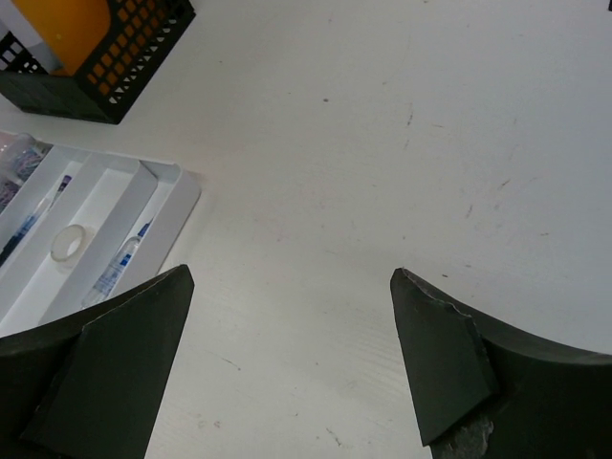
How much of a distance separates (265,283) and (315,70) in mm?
303

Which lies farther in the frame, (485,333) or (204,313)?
(204,313)

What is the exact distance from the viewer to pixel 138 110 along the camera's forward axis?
0.572 metres

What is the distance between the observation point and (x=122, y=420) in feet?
0.317

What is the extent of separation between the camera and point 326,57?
506 mm

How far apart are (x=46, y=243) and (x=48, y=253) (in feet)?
0.045

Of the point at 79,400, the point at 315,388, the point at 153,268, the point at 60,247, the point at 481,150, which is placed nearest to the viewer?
the point at 79,400

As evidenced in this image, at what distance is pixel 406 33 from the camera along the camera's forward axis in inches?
19.08

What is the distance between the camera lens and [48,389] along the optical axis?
6.9 centimetres

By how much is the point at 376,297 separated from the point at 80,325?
27.5 cm

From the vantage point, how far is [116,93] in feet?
1.853

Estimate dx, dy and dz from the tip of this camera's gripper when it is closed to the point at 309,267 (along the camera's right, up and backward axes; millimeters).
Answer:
(9, -15, -218)

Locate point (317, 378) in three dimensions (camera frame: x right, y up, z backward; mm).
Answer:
(10, -121, -316)

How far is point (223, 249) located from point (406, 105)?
263 millimetres

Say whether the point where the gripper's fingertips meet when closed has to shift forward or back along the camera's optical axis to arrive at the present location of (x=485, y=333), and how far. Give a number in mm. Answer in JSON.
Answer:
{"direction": "back", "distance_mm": 66}

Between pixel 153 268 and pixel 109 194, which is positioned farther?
pixel 109 194

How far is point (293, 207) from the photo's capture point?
40.5 centimetres

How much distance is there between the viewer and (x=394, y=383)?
0.297m

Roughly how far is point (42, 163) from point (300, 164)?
14.57 inches

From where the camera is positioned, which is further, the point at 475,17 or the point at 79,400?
the point at 475,17

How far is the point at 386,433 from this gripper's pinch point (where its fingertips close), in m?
0.201

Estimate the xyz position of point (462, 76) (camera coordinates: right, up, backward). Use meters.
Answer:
(0.179, 0.183, -0.426)

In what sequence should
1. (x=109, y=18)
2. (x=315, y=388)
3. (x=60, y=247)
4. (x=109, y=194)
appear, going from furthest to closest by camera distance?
(x=109, y=18) > (x=109, y=194) > (x=60, y=247) > (x=315, y=388)

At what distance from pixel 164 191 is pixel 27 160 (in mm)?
220

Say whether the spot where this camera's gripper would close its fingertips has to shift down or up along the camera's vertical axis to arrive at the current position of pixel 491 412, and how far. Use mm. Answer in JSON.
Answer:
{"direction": "down", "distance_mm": 18}

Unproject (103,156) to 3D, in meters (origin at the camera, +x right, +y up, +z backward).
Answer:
(-0.265, 0.103, -0.486)

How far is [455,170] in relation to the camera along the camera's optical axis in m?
0.372
